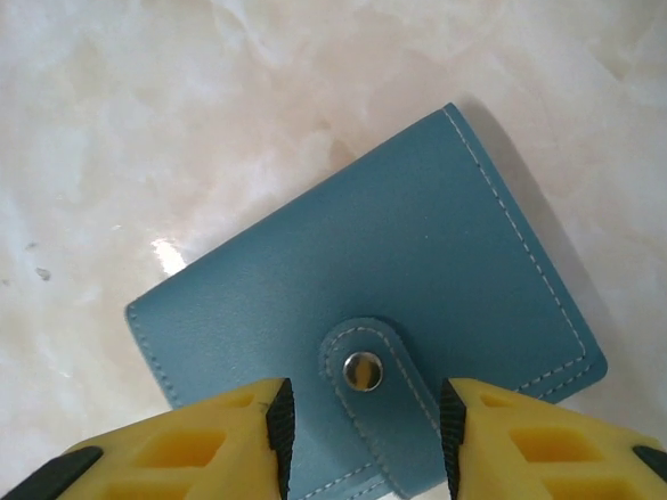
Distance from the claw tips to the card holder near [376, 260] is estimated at 0.033 meters.
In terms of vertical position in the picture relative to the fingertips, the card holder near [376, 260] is further up.
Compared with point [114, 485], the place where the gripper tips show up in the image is higher.
